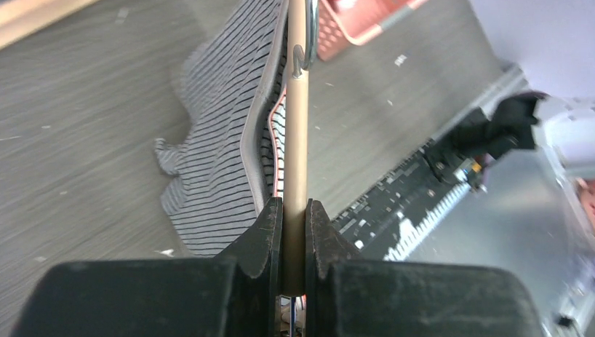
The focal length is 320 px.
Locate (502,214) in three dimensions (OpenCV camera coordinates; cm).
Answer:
(42.6, 9.5, 65.1)

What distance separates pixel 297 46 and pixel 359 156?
1.269 ft

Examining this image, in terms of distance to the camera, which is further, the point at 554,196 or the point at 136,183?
the point at 554,196

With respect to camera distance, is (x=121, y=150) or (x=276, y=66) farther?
(x=121, y=150)

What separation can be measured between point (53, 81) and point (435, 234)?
0.60 meters

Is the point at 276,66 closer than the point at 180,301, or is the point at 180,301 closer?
the point at 180,301

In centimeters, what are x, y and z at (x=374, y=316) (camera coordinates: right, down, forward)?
(0.8, 1.5, 3.1)

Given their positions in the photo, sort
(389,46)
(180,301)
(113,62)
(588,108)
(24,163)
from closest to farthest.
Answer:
(180,301) < (24,163) < (113,62) < (588,108) < (389,46)

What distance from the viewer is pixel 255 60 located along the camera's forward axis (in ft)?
0.61

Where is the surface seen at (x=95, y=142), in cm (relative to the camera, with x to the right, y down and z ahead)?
(-22.7, -2.9, 35.0)

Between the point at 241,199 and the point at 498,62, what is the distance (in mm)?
765

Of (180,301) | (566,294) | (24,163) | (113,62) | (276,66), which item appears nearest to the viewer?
(180,301)

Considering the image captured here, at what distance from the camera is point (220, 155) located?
0.23m

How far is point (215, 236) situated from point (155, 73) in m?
0.24

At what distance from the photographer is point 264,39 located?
0.18 meters

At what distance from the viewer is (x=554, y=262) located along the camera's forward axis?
2.344 ft

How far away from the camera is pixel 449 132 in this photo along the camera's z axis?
60.2 cm

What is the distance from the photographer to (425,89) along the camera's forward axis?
596 mm

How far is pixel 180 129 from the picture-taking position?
1.286 ft

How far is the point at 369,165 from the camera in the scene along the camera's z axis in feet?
1.70

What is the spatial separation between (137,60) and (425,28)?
52.5cm

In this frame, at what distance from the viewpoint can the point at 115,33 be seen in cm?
37.1

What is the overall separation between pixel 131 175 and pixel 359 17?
17.30 inches
